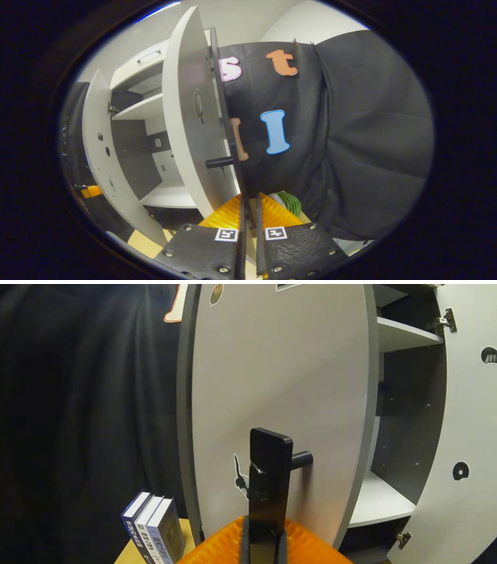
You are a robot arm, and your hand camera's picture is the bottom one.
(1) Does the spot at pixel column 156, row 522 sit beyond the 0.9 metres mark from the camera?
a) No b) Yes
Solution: a
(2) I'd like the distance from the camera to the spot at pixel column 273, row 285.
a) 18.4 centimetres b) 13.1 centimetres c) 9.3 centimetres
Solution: b
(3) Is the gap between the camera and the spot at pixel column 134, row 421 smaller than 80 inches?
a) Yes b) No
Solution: a
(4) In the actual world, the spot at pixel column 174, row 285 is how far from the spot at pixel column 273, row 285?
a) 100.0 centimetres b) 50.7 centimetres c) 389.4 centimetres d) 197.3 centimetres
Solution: a
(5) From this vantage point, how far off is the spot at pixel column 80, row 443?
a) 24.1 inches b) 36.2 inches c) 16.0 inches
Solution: a
